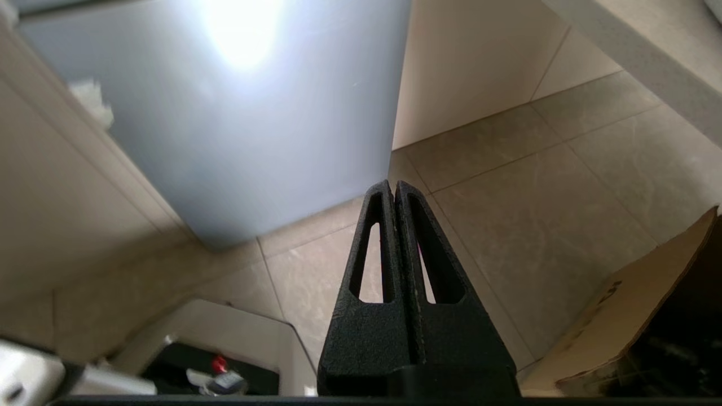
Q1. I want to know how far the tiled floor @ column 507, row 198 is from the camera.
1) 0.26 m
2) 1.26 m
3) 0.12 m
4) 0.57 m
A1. 2)

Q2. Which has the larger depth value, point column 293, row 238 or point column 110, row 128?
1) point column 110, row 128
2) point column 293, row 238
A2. 2)

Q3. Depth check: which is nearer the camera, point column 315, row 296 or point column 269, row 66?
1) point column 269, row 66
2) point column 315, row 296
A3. 1)

